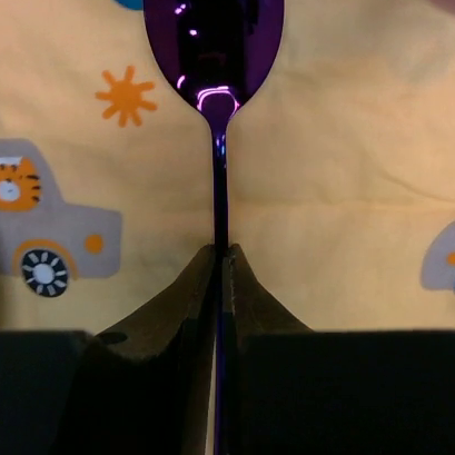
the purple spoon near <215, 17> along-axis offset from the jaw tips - 1.4 in
